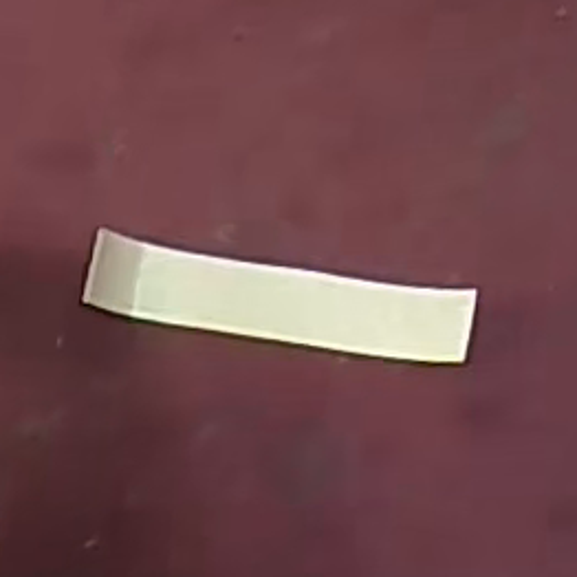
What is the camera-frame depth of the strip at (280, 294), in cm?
43.2
